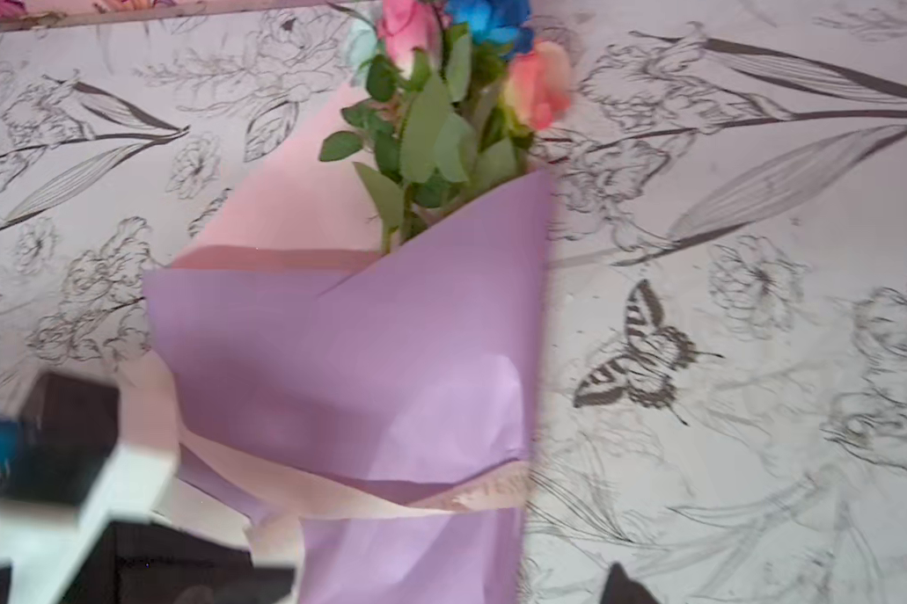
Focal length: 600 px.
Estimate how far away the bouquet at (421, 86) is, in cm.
43.1
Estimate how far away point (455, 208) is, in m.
0.409
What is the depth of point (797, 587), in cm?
31.7
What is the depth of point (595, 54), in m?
0.464
